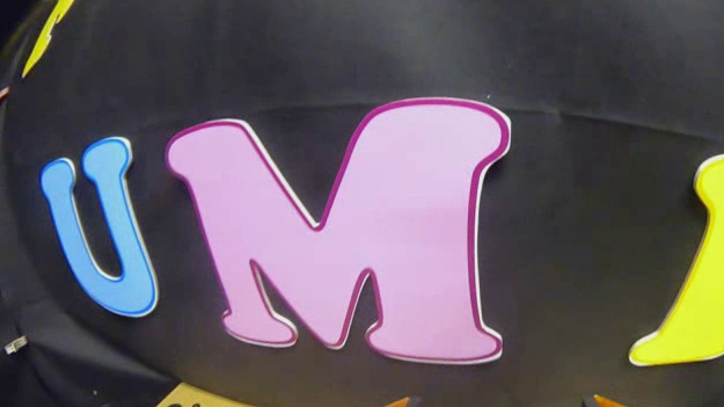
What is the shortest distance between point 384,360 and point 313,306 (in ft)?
0.351

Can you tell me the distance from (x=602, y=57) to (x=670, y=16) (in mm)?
82

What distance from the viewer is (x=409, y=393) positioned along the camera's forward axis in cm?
41.4

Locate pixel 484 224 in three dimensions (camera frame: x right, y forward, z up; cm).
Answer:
(10.3, 30.1, -1.9)

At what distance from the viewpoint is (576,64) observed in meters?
0.239

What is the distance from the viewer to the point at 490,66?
0.264 metres

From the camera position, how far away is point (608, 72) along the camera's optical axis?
0.758 ft

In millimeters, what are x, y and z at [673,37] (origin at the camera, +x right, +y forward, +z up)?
(229, 199, 172)

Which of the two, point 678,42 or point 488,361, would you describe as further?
point 488,361

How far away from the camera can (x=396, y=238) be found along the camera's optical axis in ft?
1.082

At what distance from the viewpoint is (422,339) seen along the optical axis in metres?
0.362

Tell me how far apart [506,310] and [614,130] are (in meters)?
0.213

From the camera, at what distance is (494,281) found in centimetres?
31.6

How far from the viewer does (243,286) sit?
41.6 cm

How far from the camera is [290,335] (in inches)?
16.65

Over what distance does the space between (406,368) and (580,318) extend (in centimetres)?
20.9

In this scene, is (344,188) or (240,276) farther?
(240,276)

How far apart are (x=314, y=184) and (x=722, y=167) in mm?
367

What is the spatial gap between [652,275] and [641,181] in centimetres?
10.9

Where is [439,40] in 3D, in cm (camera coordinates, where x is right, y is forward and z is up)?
(5.0, 27.2, 15.0)

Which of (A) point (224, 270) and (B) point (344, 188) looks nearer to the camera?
(B) point (344, 188)
